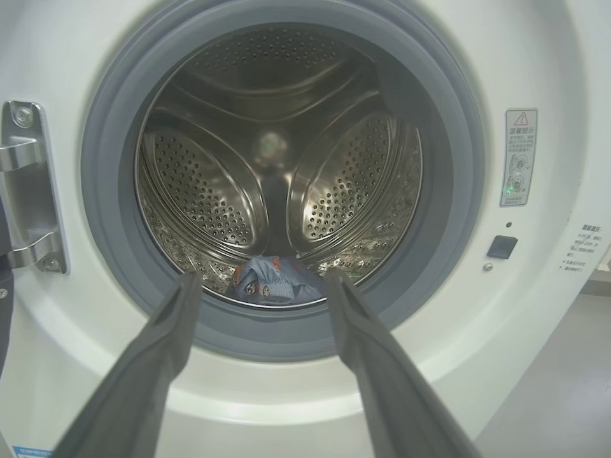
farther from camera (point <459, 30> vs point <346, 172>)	point <346, 172>
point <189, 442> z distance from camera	34.1 cm
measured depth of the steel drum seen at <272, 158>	52.5 cm
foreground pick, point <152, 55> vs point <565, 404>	point <152, 55>
